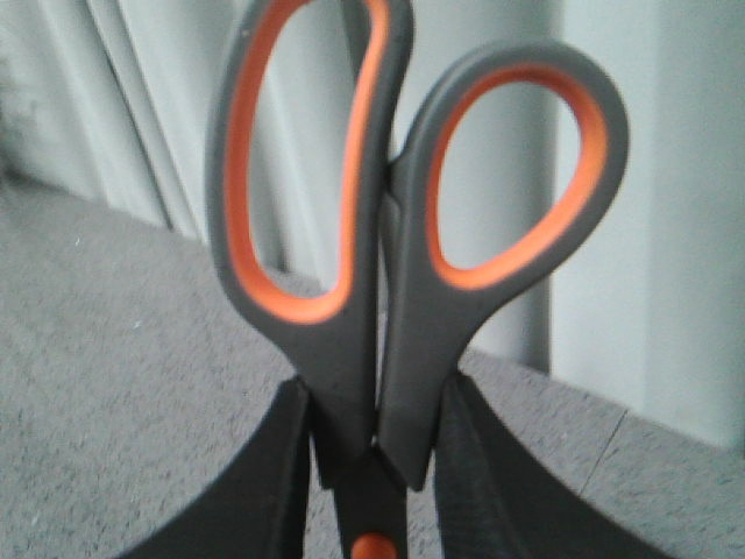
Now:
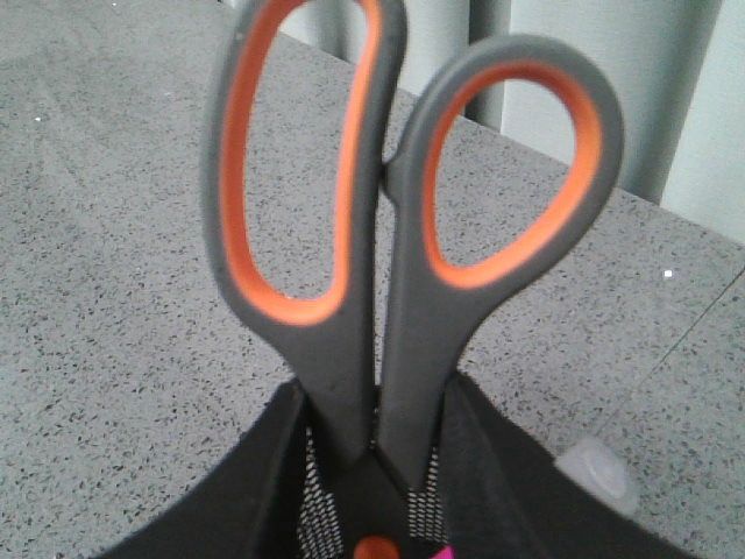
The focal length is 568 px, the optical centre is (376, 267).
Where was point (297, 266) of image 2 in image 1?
hidden
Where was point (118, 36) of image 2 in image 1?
[81, 274]
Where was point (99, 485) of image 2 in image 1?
out of view
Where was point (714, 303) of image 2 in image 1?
[601, 458]
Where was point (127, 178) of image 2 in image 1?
[106, 414]
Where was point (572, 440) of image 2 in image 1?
out of view
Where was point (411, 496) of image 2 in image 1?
moved
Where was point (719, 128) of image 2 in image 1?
[574, 320]
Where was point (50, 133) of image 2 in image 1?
[30, 378]
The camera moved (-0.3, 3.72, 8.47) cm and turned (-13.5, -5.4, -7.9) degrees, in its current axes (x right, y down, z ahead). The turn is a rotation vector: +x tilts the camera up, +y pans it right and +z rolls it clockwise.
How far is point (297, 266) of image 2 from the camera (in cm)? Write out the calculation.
In image 1: hidden, so can't triangulate
Depth by eye ~ 31.7 cm
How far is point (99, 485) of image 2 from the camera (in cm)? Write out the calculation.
In image 1: out of view, so can't triangulate
Depth by eye ~ 23.2 cm
